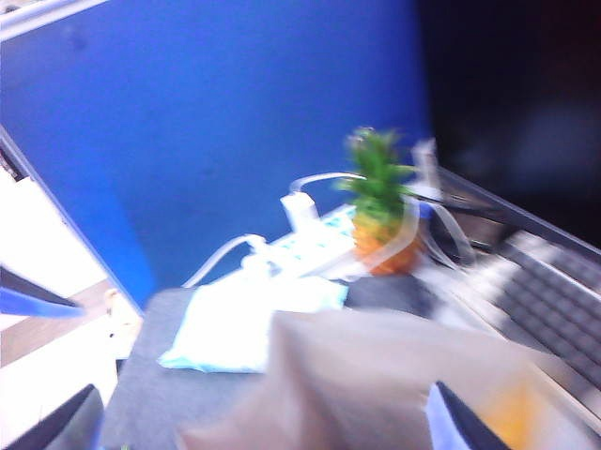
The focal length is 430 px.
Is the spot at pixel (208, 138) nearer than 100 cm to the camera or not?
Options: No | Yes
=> Yes
